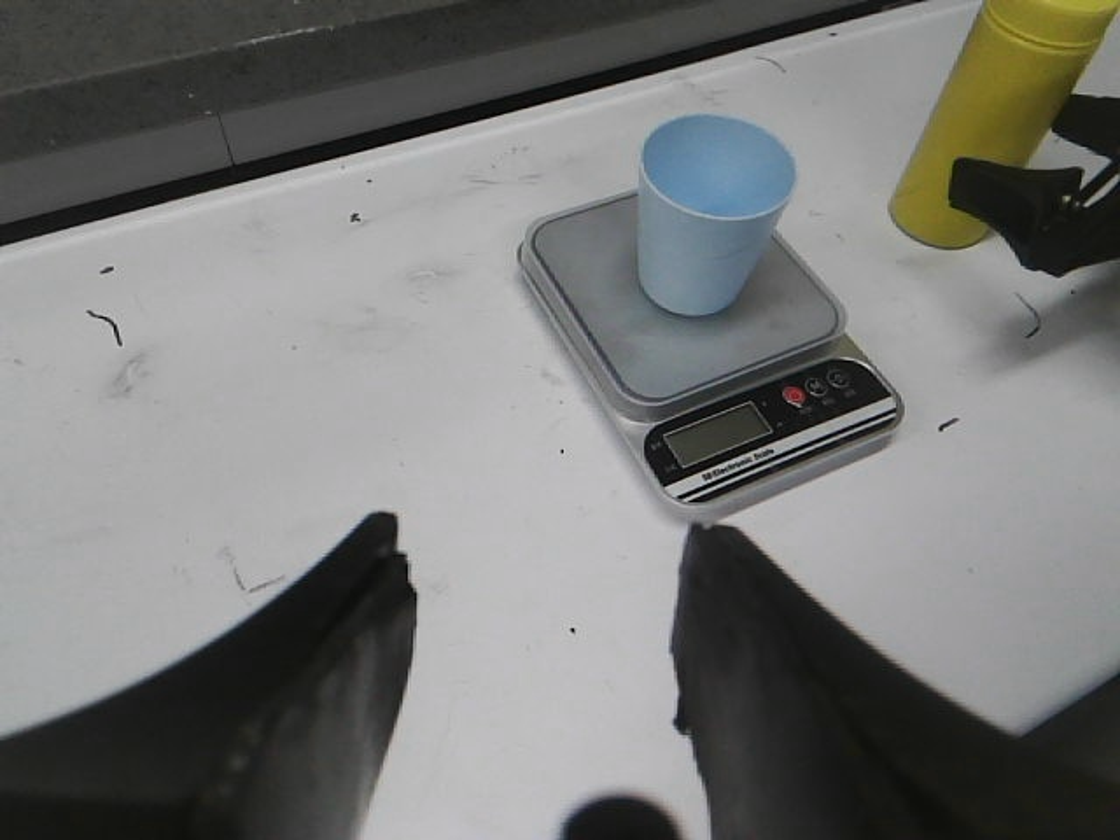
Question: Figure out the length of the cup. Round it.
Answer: 4 inches

